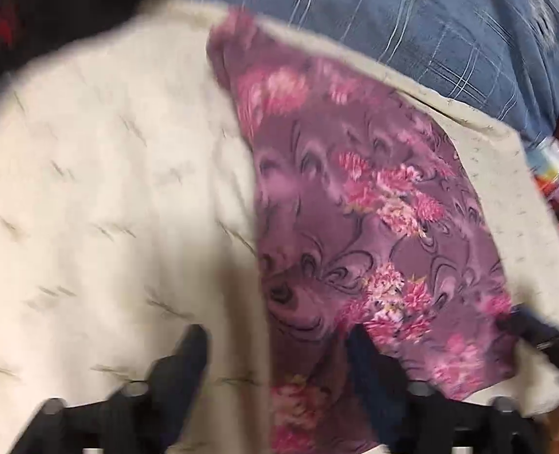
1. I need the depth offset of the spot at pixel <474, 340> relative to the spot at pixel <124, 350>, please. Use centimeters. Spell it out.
six centimetres
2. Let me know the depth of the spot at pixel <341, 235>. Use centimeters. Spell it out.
fifteen centimetres
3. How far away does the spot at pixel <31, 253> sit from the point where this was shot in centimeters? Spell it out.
twelve centimetres
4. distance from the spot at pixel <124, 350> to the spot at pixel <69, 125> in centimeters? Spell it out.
fifteen centimetres
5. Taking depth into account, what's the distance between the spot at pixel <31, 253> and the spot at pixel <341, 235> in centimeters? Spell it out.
sixteen centimetres
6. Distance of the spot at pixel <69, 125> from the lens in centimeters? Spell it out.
sixteen centimetres
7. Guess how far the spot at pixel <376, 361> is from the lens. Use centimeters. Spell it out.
nine centimetres
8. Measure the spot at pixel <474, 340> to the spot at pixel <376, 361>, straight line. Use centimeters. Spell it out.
fourteen centimetres
